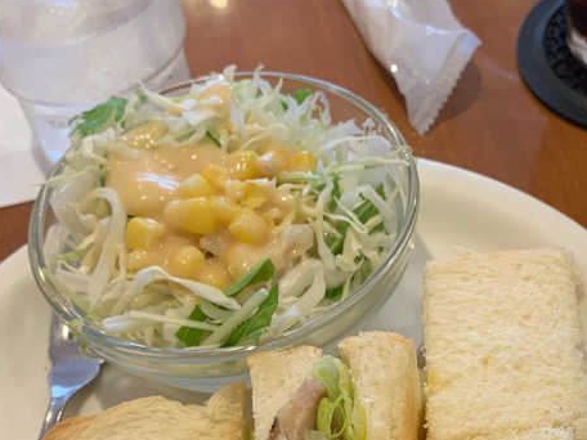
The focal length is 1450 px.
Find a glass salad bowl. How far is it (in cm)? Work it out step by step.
Position in the image: (223, 221)
Endpoints: (32, 272), (415, 170)
Size in the image = sqrt((415 - 32)^2 + (272 - 170)^2) = 396 px
Actual size ≈ 10.8 cm
Depth = focal length * actual size / size in the image = 1450 * 10.8 / 396 = 39.5 cm
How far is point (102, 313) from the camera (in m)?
0.392
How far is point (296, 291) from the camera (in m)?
0.391
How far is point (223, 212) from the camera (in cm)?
38.9
